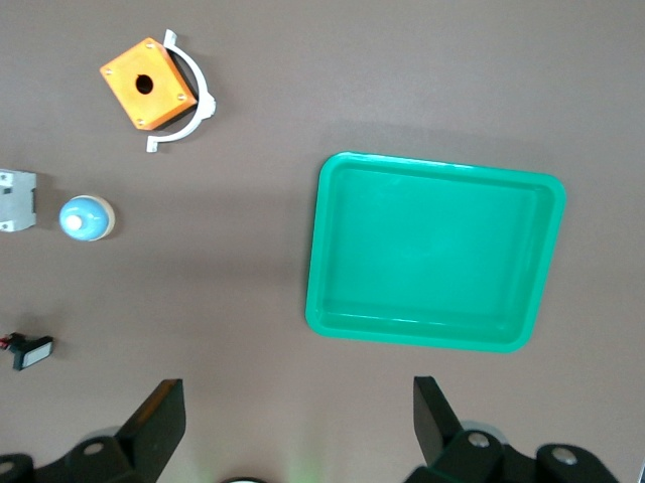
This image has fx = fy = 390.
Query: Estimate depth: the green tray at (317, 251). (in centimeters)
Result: About 53.0 cm.
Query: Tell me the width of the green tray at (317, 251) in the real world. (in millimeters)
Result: My estimate is 330 mm.
